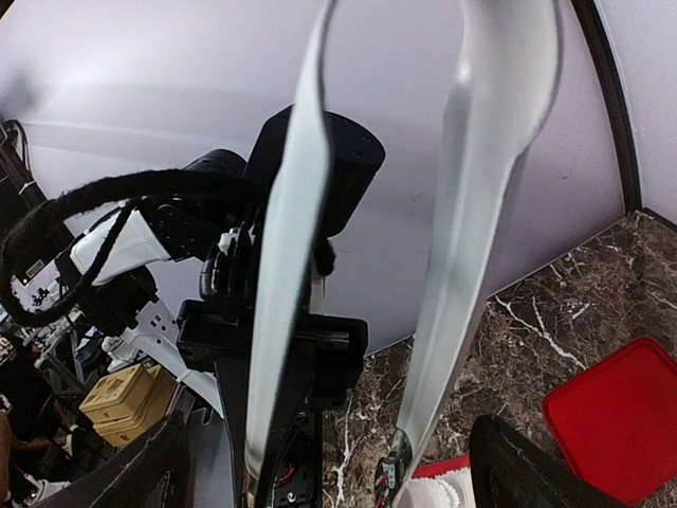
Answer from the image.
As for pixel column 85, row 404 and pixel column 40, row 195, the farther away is pixel column 85, row 404.
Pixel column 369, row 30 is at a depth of 455 mm.
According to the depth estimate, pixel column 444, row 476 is 358 mm from the camera.
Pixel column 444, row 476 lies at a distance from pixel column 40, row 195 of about 826 mm.
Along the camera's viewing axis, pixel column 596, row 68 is 456 mm out.
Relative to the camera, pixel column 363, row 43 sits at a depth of 465 mm.
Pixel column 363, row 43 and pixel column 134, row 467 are 544 mm apart.
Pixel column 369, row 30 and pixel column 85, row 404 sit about 934 mm from each other.
